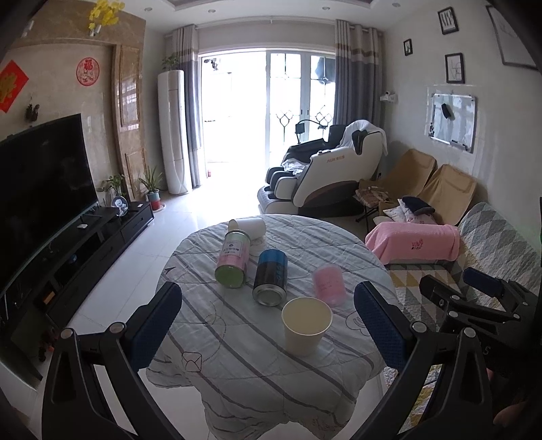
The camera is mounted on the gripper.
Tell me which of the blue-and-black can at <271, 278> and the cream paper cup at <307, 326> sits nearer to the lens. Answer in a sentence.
The closer one is the cream paper cup.
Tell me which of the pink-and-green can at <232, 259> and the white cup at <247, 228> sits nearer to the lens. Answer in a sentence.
The closer one is the pink-and-green can.
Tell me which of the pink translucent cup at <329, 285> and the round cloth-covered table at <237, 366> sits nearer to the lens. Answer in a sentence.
The closer one is the round cloth-covered table.
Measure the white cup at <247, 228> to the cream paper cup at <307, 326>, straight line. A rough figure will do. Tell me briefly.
roughly 13 inches
